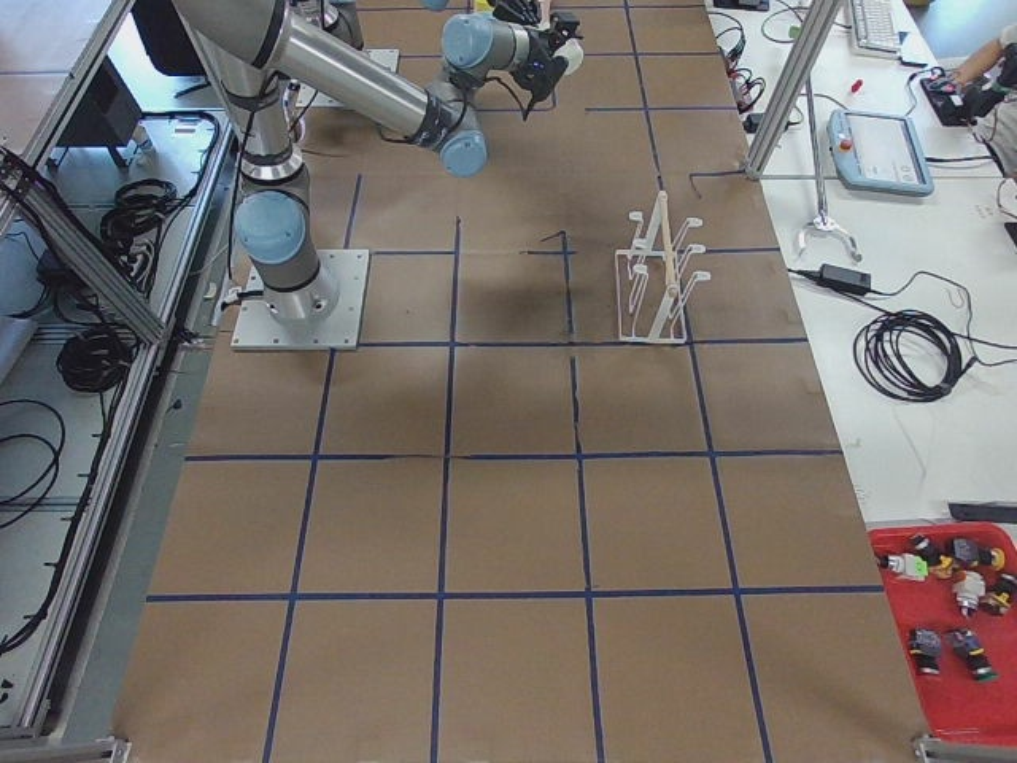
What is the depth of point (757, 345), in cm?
116.9
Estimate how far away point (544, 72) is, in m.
1.031
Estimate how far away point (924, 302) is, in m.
1.308
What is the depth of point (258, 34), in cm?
73.4
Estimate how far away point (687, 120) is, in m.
1.511
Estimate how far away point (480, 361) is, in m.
1.159
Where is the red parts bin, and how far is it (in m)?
(939, 580), 1.008 m
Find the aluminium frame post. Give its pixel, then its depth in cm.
(814, 30), 110.1 cm
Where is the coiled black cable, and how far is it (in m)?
(906, 355), 1.230 m
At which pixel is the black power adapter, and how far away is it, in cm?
(835, 275), 133.0 cm
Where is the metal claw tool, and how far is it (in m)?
(822, 223), 1.408 m
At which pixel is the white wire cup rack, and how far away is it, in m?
(652, 291), 1.229 m
